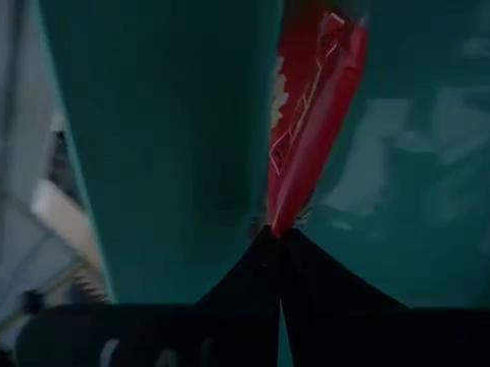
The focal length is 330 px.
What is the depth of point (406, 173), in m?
0.17
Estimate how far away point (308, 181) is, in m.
0.10
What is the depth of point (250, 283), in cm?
6.7
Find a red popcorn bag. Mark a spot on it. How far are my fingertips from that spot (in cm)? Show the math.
Where the fingertips would meet: at (284, 244), depth ≈ 11.0 cm
Red popcorn bag: at (323, 44), depth ≈ 9.1 cm
Forward = object depth - fingertip depth = 9.1 - 11.0 = -1.9 cm
Right of the fingertips ≈ 0.9 cm
Down from the fingertips ≈ -5.8 cm
Total distance = sqrt(forward^2 + right^2 + down^2) = sqrt((-1.9)^2 + 0.9^2 + (-5.8)^2) = 6.2 cm
